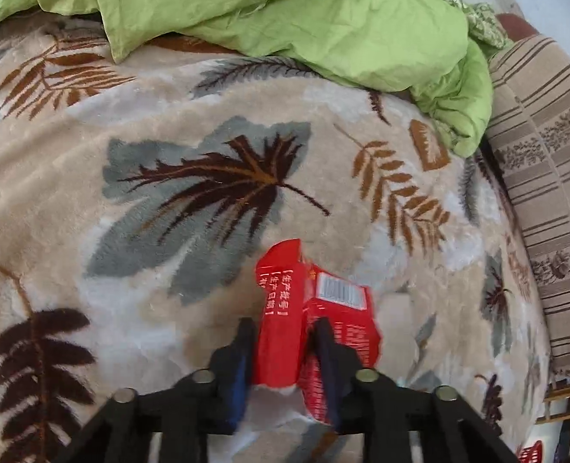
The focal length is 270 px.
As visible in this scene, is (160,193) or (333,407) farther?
(160,193)

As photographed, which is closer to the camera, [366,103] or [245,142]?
[245,142]

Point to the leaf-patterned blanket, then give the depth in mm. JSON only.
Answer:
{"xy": [113, 185], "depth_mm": 124}

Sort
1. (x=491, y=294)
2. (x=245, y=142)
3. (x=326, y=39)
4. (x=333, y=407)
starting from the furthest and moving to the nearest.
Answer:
(x=326, y=39) > (x=491, y=294) > (x=245, y=142) > (x=333, y=407)

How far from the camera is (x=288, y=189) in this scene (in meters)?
0.181

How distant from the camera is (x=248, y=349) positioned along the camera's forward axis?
0.089 metres

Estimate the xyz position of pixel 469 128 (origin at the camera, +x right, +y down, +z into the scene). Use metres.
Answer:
(0.337, -0.201, 0.379)

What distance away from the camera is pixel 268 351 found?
3.53 inches

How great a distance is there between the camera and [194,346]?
10.9 cm

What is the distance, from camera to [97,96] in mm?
140

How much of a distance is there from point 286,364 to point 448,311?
0.188 metres

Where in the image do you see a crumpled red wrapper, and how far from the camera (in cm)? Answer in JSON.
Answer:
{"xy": [286, 314], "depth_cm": 9.9}

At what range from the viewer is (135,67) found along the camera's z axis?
0.171 metres

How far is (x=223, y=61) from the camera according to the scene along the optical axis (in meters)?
0.222

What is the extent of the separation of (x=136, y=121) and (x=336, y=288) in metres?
0.163

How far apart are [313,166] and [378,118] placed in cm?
17.9

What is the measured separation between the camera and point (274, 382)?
8.2cm

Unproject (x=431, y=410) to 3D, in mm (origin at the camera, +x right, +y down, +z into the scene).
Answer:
(44, 53, 57)

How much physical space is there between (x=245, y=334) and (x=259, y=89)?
0.215 m

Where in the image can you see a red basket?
(530, 457)
